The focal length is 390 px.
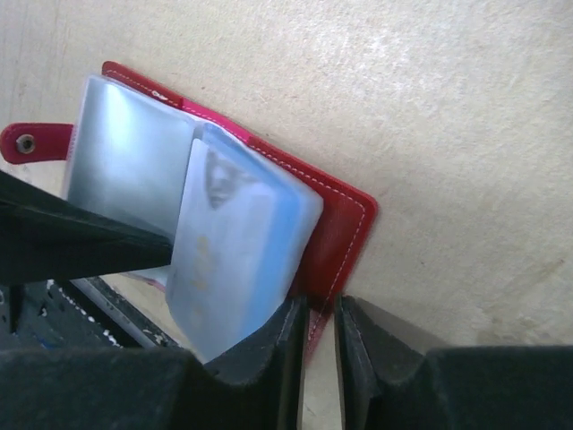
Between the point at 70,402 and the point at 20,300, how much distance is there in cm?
36.4

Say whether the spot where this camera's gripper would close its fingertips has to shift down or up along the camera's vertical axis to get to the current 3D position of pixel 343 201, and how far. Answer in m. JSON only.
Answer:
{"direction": "up", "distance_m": 0.033}

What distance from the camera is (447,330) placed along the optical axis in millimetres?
129

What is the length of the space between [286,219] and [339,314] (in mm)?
40

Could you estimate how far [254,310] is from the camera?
163 millimetres

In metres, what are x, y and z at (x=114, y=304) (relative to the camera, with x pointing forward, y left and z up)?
(0.262, 0.111, -0.058)

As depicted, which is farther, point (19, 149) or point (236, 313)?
point (19, 149)

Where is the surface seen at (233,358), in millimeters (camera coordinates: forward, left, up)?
(83, 11, -30)

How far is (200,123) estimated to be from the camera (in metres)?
0.167

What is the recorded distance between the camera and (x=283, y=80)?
0.149 metres

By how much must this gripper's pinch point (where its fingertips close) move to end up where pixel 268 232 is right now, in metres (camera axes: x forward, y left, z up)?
(0.003, 0.020, 0.022)

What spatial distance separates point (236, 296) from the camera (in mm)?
167

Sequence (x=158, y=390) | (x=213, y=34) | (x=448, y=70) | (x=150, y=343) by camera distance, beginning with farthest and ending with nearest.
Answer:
(x=150, y=343) > (x=213, y=34) > (x=448, y=70) > (x=158, y=390)

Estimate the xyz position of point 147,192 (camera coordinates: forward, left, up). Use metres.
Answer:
(0.188, 0.064, 0.011)

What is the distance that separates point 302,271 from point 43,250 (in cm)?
10.9

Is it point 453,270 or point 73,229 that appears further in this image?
point 73,229

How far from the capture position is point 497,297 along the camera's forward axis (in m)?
0.117

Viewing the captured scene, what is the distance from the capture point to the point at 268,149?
15.8cm

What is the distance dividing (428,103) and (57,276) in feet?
0.569

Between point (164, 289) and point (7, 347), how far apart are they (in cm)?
24.9

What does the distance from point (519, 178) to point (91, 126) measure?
7.35 inches

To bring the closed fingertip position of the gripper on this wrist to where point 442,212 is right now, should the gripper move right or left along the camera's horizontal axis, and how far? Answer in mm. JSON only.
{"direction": "right", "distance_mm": 38}

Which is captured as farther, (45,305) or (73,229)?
(45,305)

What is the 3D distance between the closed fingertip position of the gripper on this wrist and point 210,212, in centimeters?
5.6

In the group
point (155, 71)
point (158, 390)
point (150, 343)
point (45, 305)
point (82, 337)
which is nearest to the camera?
point (158, 390)

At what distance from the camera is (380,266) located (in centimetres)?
13.9

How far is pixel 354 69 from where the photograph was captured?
131mm
